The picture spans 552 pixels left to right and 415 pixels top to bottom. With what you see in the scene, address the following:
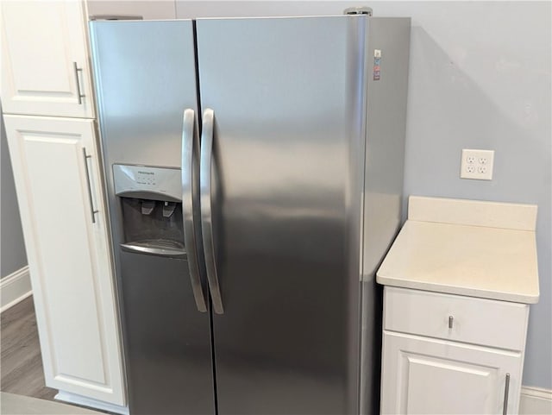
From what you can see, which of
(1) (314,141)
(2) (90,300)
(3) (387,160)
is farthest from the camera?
(2) (90,300)

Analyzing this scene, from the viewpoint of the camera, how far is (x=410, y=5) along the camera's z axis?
208 centimetres

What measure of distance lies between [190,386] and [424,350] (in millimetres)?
790

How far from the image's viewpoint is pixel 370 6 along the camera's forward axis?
215 centimetres

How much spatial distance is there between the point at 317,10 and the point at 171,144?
0.87 meters

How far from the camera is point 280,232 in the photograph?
168cm

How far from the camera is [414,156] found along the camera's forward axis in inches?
87.1

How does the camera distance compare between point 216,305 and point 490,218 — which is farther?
point 490,218

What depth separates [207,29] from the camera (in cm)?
159

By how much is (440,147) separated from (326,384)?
0.97 m

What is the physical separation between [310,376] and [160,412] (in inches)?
24.4

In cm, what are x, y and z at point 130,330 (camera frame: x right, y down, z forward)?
(-50, 42, 202)

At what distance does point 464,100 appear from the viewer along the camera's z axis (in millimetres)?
2102

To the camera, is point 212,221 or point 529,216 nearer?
point 212,221

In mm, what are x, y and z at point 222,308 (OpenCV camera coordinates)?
(-168, 314, 1816)

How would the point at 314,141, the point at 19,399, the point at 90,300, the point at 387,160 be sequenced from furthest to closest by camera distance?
the point at 90,300 → the point at 387,160 → the point at 314,141 → the point at 19,399

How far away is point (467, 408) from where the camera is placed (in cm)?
180

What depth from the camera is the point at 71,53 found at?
1944 millimetres

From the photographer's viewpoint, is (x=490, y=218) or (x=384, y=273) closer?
(x=384, y=273)

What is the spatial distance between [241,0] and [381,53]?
0.86m

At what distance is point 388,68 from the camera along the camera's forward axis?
1791mm

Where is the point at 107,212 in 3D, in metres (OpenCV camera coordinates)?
(-0.61, 0.02, 2.10)

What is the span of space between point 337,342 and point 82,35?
1272 millimetres
